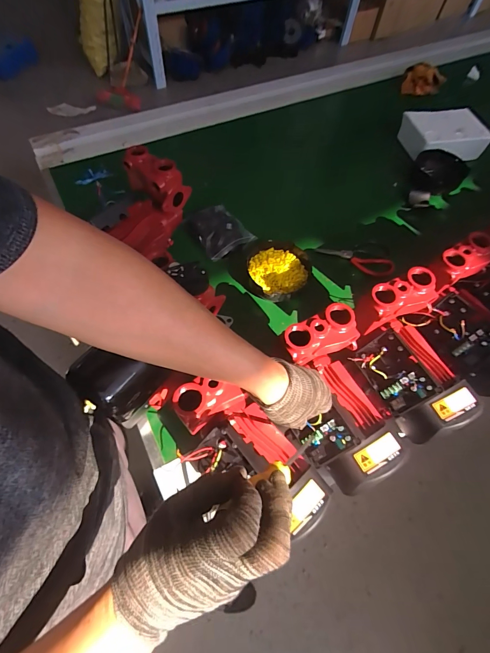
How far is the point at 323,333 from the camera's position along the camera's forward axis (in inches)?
17.38

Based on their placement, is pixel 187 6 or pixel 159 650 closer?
pixel 159 650

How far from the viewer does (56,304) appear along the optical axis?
0.808ft

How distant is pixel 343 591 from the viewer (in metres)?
1.023

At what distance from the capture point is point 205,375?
0.339m

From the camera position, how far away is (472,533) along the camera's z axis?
1123 millimetres

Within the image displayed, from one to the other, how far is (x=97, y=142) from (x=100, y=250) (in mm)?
934

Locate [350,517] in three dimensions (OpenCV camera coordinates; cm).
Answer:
(38.3, 69.6, 113.5)

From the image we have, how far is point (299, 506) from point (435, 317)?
0.408m

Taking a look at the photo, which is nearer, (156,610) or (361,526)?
(156,610)

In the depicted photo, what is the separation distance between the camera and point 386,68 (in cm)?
110.0

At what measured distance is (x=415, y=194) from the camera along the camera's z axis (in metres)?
0.819

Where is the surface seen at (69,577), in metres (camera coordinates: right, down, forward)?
(-0.166, 0.238, 0.296)

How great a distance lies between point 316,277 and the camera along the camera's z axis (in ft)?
2.351

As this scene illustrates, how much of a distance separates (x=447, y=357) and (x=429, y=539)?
0.949 metres

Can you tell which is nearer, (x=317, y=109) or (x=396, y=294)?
(x=396, y=294)

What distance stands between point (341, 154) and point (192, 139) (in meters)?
0.495

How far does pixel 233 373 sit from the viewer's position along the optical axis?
1.074 ft

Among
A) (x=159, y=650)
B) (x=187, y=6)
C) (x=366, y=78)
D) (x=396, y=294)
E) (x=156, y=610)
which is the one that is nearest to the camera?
(x=156, y=610)

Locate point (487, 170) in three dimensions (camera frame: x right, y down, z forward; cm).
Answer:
(66.1, -42.6, 85.1)

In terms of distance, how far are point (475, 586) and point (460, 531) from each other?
15.6 centimetres

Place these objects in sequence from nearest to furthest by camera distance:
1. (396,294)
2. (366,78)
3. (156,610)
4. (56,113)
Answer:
(156,610)
(396,294)
(366,78)
(56,113)

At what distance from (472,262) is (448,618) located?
119.9 cm
